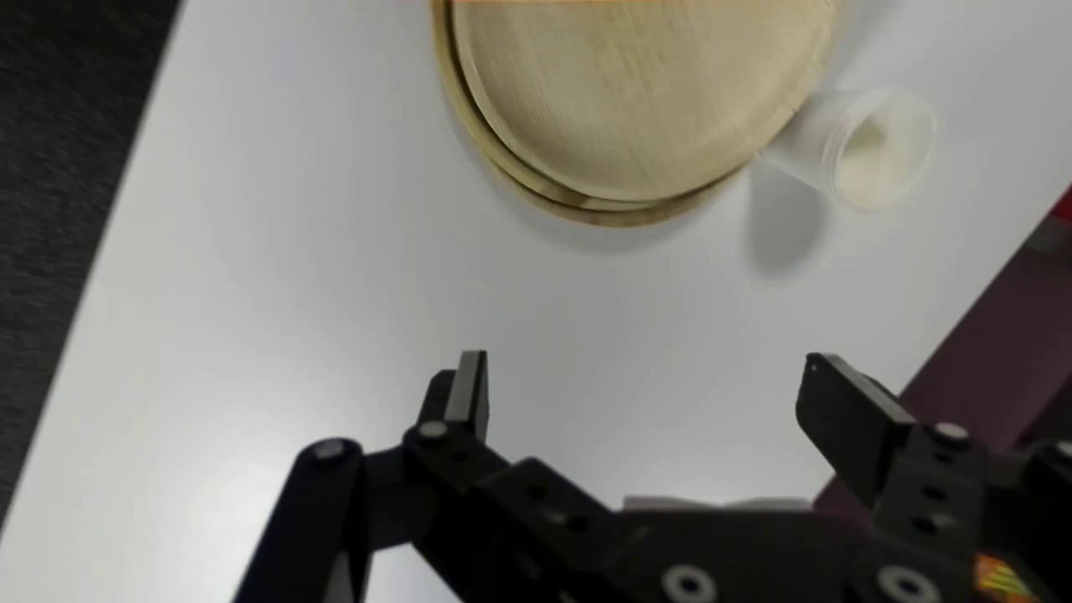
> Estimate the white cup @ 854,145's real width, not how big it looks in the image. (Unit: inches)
around 3.4 in
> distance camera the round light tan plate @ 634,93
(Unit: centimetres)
around 37.2 cm
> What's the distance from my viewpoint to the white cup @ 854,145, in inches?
around 15.5 in
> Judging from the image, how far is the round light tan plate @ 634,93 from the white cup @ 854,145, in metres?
around 0.160 m
